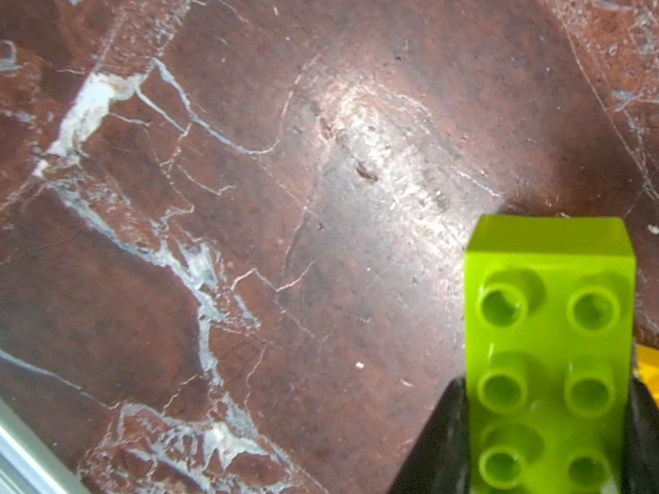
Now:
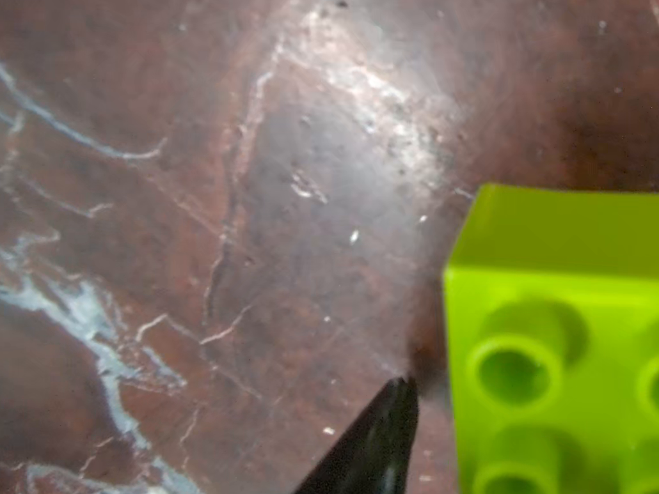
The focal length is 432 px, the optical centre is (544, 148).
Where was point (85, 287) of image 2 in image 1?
[203, 247]
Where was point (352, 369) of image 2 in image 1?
[382, 309]
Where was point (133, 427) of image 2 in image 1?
[213, 365]
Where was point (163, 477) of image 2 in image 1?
[227, 412]
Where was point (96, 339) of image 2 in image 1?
[202, 289]
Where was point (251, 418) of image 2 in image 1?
[303, 355]
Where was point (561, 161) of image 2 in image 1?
[525, 153]
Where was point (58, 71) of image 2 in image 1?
[220, 98]
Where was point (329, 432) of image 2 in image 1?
[360, 366]
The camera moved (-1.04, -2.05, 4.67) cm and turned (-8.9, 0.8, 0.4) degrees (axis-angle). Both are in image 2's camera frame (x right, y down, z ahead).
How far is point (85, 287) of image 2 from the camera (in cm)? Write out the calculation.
Match in image 1: (203, 247)
Lens distortion: small, but non-square pixels can throw off triangulation
Depth by eye ≈ 9.9 cm
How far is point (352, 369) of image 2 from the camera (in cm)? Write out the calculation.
Match in image 1: (382, 309)
Lens distortion: small, but non-square pixels can throw off triangulation
Depth by eye ≈ 10.1 cm
